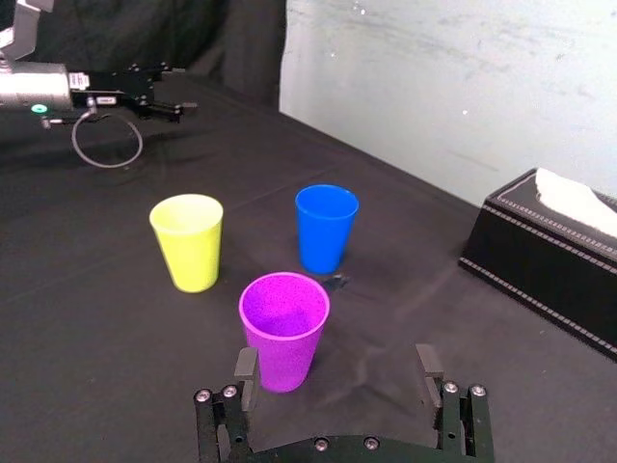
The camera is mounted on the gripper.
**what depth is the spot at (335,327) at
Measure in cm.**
36 cm

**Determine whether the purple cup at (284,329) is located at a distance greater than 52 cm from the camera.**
nope

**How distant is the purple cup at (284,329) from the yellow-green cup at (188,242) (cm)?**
11 cm

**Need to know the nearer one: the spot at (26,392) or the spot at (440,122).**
the spot at (26,392)

